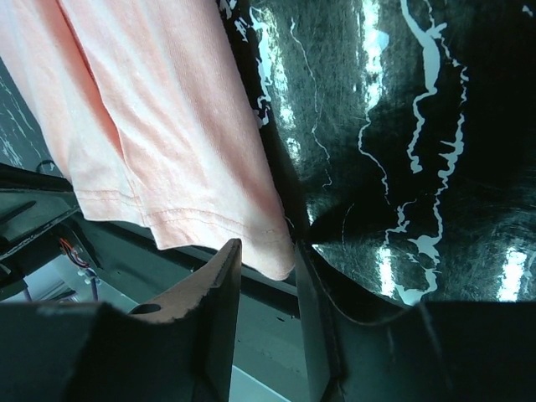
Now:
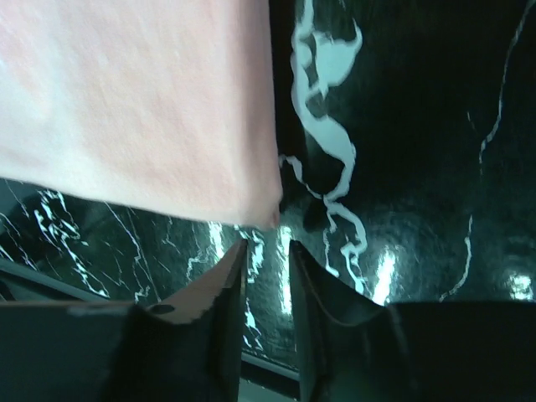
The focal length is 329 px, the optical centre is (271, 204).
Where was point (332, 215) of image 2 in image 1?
moved
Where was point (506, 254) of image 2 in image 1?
out of view
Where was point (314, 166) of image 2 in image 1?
moved
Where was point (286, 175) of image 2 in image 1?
moved
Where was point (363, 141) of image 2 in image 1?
moved
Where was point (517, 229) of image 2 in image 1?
out of view
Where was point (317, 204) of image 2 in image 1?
moved
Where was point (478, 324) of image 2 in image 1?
on the gripper
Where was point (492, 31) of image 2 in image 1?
out of view
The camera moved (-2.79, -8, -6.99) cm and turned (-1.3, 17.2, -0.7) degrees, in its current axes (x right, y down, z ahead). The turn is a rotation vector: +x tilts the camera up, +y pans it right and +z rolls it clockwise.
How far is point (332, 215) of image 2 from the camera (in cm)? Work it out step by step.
In image 1: it moved, so can't triangulate
Estimated depth ~ 14.3 cm
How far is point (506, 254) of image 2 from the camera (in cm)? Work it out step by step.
In image 1: out of view, so can't triangulate
Estimated depth ~ 12.2 cm
